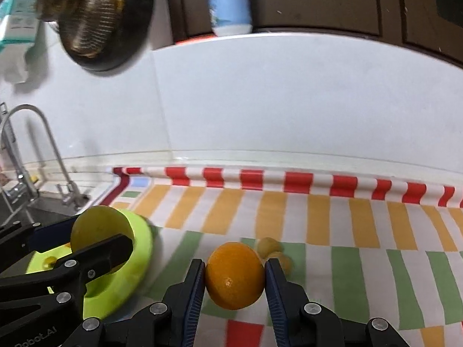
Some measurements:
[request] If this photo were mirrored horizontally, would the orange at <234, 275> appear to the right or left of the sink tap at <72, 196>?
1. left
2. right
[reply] 1
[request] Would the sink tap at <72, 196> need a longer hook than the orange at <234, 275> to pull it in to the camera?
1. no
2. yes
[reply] 2
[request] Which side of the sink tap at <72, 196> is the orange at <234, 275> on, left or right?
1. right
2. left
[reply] 1
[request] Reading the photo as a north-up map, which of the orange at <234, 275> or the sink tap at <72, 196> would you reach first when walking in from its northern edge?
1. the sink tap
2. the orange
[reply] 1
